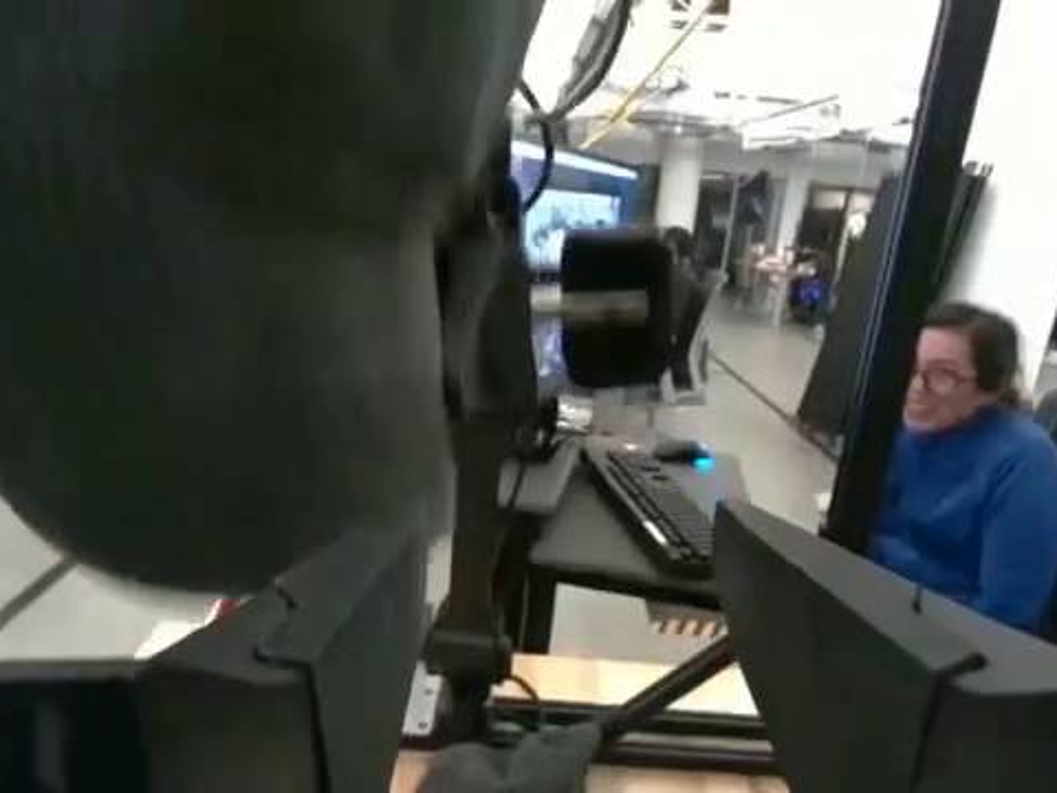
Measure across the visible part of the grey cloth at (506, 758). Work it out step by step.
Real size ≈ 15.4 cm
Edge pixels: (434, 758), (591, 758)
Size in pixels = 591 − 434 = 157 px
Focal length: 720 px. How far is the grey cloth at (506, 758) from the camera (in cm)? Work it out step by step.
Depth = focal length × real size / size in pixels = 720 × 15.4 / 157 = 70.6 cm
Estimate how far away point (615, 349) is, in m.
0.274
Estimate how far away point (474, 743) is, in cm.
74.1
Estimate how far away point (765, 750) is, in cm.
77.8
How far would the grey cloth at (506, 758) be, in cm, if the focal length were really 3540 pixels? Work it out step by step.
Depth = focal length × real size / size in pixels = 3540 × 15.4 / 157 = 347.2 cm
